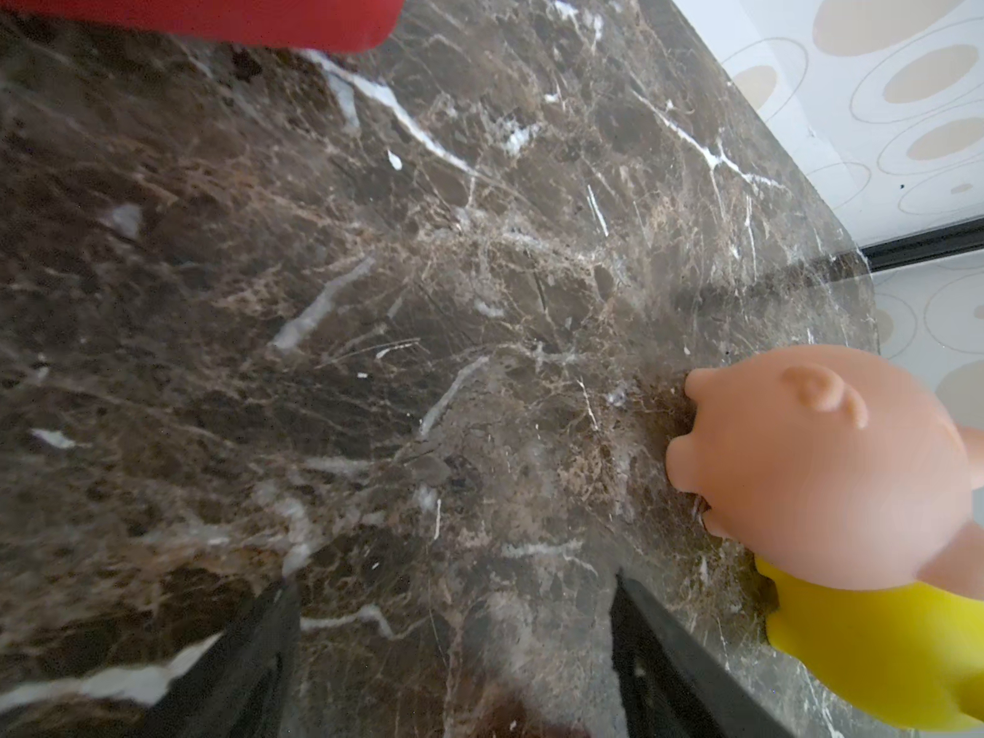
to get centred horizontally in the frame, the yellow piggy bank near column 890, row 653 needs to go left.
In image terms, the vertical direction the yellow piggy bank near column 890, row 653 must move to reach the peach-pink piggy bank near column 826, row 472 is up.
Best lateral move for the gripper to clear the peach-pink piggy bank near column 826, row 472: left.
